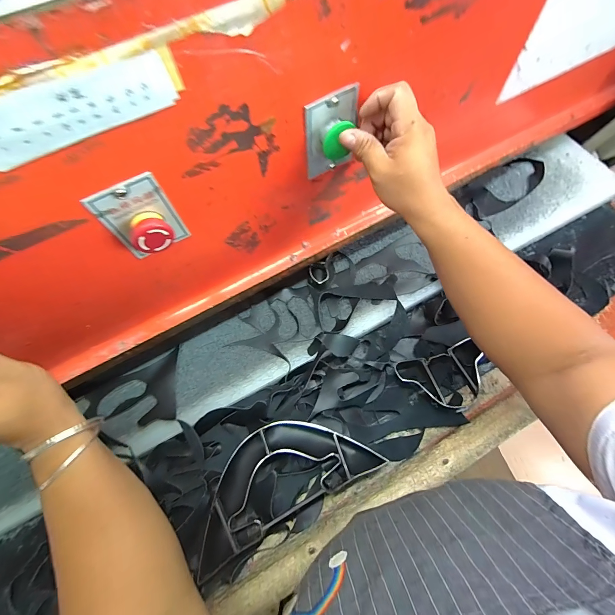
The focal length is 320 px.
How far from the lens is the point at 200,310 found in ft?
1.49

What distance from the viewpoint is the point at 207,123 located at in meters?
0.26

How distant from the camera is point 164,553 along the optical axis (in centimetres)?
28.8

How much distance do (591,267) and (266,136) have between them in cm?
59.1

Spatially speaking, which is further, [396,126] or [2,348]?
[2,348]

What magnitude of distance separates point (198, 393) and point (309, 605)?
0.31 m

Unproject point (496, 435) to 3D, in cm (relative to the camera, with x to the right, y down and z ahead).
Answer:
(25.0, 16.9, 41.6)

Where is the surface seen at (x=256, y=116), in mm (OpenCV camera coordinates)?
(-45, -169, 279)

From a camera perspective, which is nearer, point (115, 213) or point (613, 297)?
point (115, 213)

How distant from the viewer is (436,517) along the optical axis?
0.24 metres

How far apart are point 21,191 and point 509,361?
1.467 ft

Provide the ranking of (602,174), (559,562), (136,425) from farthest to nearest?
(602,174)
(136,425)
(559,562)

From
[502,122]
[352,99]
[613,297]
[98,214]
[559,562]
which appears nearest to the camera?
[559,562]

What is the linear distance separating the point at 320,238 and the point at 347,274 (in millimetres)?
90

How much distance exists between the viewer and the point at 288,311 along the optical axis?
519 mm

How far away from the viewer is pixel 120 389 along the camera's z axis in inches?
18.86

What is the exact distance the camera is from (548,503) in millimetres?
227

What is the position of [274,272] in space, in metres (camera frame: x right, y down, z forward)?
(-0.049, -0.052, 0.472)

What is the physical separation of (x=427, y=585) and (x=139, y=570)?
0.766 ft

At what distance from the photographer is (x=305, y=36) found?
0.25 m

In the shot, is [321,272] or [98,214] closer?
[98,214]

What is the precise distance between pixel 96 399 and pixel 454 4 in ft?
2.11

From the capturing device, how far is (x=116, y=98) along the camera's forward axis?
0.21 m
